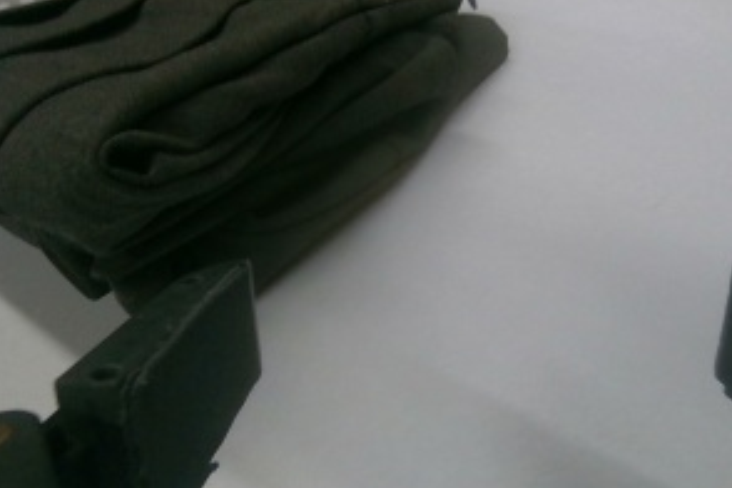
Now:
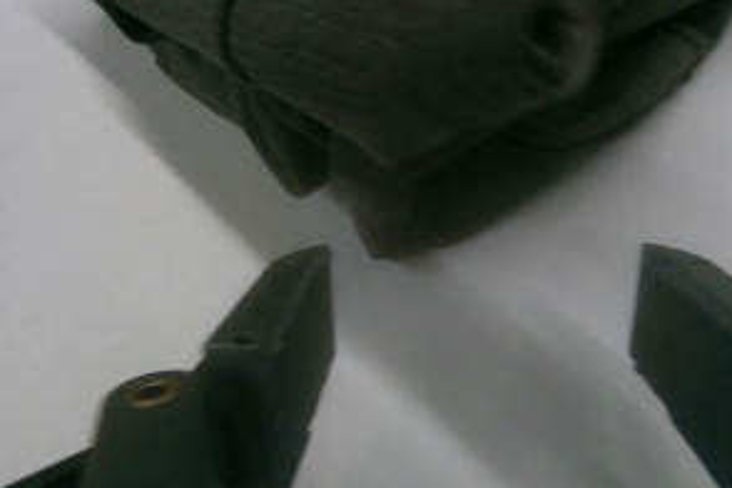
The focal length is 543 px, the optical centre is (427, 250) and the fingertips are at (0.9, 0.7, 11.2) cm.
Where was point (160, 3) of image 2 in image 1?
out of view
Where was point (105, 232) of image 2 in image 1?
out of view
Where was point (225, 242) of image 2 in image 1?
[43, 348]
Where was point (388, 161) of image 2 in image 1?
[99, 251]
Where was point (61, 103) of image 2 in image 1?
out of view
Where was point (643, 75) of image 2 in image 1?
[347, 173]
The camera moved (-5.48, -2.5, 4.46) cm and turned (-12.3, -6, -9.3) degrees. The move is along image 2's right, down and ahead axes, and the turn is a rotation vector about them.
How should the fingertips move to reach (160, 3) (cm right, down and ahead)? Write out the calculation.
Same point in image 1: out of view, so can't triangulate
Estimated depth ~ 12.0 cm
Right of the camera = (x - centre x) * depth / focal length = (160 - 427) * 12.0 / 543 = -5.9 cm
Down from the camera = (y - centre y) * depth / focal length = (3 - 250) * 12.0 / 543 = -5.5 cm
Offset = (right, down, depth) - fingertips = (-5.9, -5.5, 12.0) - (0.9, 0.7, 11.2) = (-6.8, -6.2, 0.8) cm
Between the fingers? no
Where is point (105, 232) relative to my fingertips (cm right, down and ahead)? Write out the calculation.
Same point in image 1: out of view, so can't triangulate
Estimated depth ~ 15.9 cm
Right of the camera = (x - centre x) * depth / focal length = (105 - 427) * 15.9 / 543 = -9.4 cm
Down from the camera = (y - centre y) * depth / focal length = (232 - 250) * 15.9 / 543 = -0.5 cm
Offset = (right, down, depth) - fingertips = (-9.4, -0.5, 15.9) - (0.9, 0.7, 11.2) = (-10.3, -1.2, 4.7) cm
Between the fingers? no
